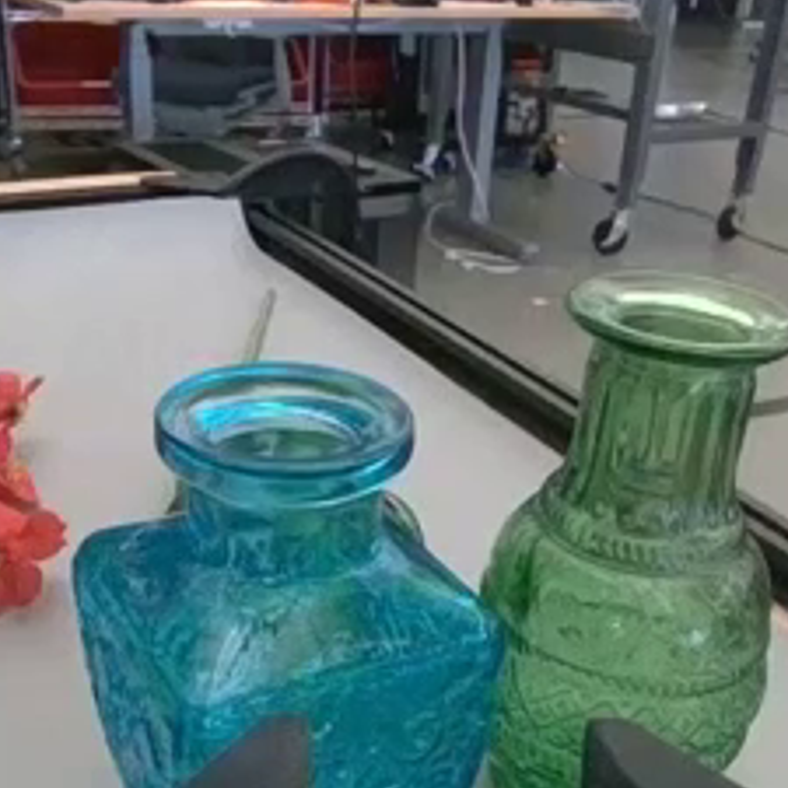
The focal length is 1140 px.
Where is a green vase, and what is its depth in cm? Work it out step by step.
Position in the image: (628, 586)
Endpoints: (500, 542), (765, 569)
Size in the image = sqrt((765 - 500)^2 + (569 - 542)^2) = 266 px
Actual size: about 6.2 cm
Depth = focal length * actual size / size in the image = 1140 * 6.2 / 266 = 26.6 cm
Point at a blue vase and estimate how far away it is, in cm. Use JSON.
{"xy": [267, 604], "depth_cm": 19.8}
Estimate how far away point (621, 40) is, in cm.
359.1
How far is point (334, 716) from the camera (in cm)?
19.7
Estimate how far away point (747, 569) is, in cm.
26.2
